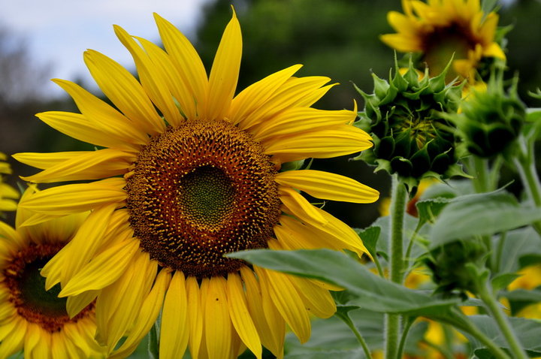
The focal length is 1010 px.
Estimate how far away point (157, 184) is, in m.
0.64
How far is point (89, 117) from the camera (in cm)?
60.5
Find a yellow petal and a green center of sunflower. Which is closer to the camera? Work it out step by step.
Yellow petal: pixel (87, 167), depth ≈ 60.4 cm
Green center of sunflower: pixel (202, 197), depth ≈ 66.7 cm
Compare the depths: 60.4 < 66.7
Answer: yellow petal
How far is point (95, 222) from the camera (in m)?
0.61
